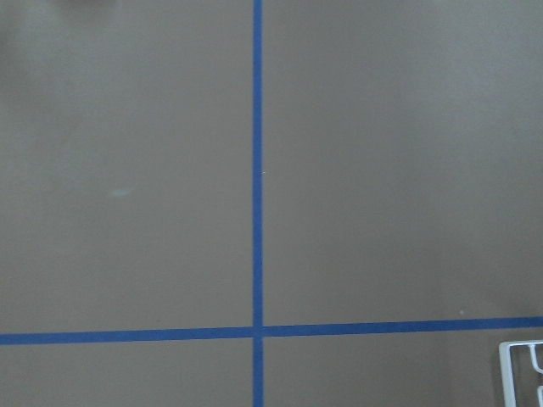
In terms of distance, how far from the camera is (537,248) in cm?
40.2

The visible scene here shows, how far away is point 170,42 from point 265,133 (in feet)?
0.51

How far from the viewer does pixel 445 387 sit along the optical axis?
0.37 meters

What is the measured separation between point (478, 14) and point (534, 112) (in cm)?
13.2

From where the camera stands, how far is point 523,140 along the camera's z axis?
426 mm

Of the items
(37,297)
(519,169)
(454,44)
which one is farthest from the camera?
(454,44)

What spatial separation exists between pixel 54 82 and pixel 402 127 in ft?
1.27

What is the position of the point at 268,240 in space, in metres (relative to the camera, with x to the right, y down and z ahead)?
(-0.003, 0.036, 0.402)

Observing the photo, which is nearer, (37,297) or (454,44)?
(37,297)

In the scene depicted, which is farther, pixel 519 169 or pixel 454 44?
pixel 454 44

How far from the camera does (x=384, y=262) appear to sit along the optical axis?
0.40m

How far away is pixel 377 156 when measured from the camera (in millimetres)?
421

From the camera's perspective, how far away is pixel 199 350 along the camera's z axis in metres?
0.38

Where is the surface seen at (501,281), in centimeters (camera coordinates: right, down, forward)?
(23.2, 7.6, 39.5)

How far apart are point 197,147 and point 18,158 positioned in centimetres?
19.1

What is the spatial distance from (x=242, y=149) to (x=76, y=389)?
0.28 meters

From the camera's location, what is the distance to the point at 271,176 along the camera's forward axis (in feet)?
1.36

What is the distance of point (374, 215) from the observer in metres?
0.41

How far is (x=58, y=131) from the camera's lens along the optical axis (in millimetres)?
425

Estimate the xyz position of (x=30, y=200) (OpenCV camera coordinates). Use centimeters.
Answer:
(-25.1, -0.5, 40.9)

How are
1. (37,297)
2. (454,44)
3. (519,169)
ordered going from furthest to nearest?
(454,44) → (519,169) → (37,297)

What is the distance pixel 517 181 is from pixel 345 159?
7.19 inches

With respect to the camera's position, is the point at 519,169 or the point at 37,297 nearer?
the point at 37,297
